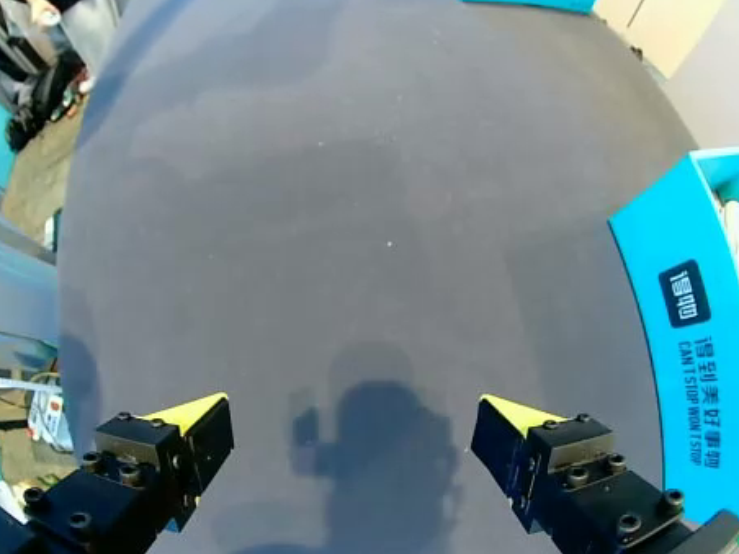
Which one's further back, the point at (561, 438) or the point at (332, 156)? the point at (332, 156)
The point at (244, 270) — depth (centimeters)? 29.8 cm
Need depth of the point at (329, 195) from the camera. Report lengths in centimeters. 31.6 cm
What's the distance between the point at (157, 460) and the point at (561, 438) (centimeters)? 9.8 cm
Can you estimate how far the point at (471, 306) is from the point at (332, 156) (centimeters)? 19.6 cm
